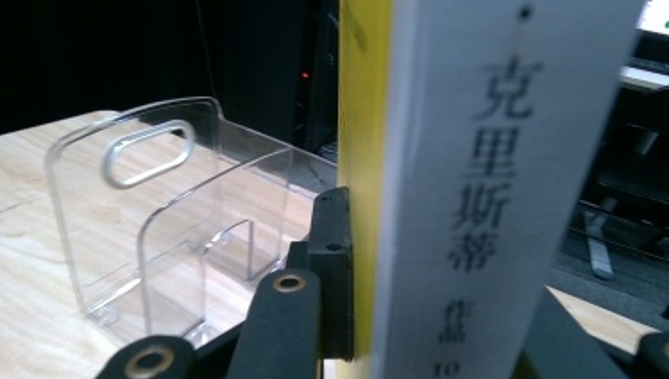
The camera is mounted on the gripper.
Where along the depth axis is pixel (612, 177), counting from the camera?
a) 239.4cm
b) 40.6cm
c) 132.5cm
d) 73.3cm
c)
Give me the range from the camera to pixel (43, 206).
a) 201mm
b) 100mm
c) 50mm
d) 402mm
d)
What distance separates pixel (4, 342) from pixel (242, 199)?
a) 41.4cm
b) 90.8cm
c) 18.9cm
c)
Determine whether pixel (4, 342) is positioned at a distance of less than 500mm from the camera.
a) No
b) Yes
b)
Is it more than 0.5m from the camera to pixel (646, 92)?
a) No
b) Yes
b)
